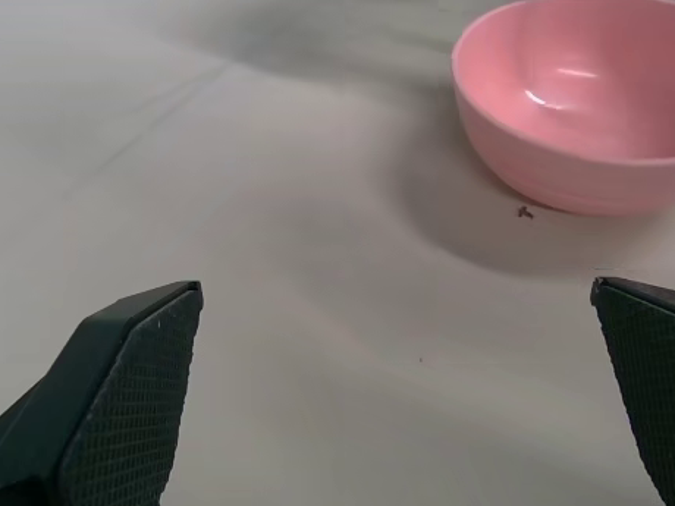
depth from camera for the surface at (391, 258)
253 mm

the depth at the surface at (355, 248)?
259 mm

So how much further back is the surface at (162, 85) than the surface at (15, 429), then?
306 mm

Is it the surface at (388, 77) or the surface at (605, 47) that's closer to the camera?
The surface at (605, 47)

